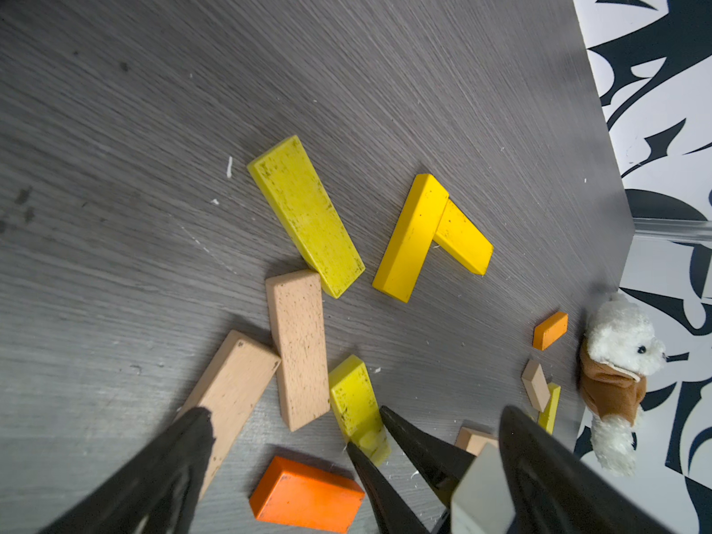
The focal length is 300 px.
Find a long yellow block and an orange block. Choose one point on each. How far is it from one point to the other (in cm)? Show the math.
Long yellow block: pixel (284, 175), depth ≈ 15.6 cm
Orange block: pixel (302, 495), depth ≈ 19.2 cm
Difference in the image plane ≈ 18.4 cm
Depth difference = 19.2 − 15.6 = 3.6 cm
Total distance = √(difference in the image plane² + depth difference²) = √(18.4² + 3.6²) = 18.7 cm
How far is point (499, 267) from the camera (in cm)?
33.7
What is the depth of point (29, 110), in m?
0.11
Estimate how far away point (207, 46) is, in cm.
13.9
